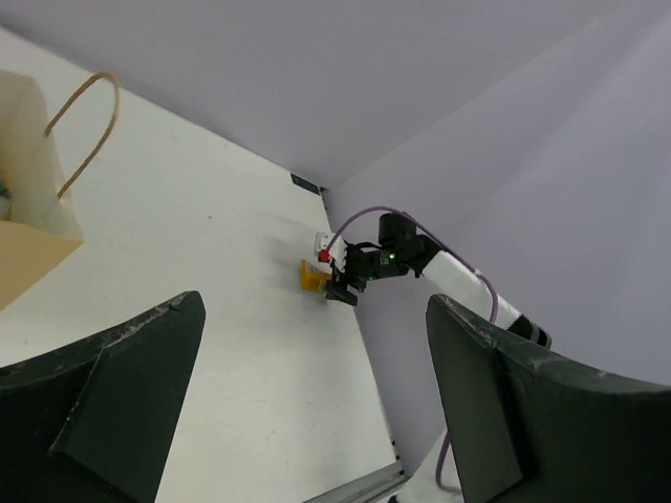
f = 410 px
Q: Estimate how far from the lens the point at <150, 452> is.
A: 10.7cm, roughly.
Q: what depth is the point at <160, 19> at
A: About 62.2cm.
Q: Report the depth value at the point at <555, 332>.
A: About 76.2cm.
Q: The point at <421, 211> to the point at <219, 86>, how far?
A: Close to 52.2cm.
